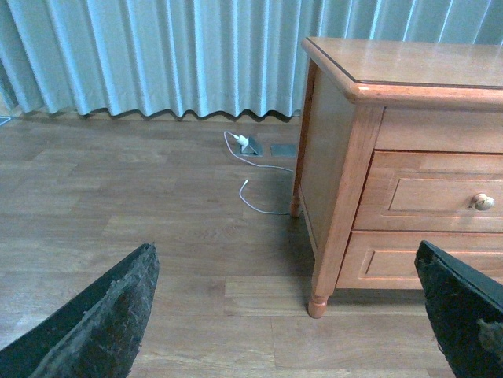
Hey, is the drawer located at (416, 190) within 70cm of your fingertips right now? -> yes
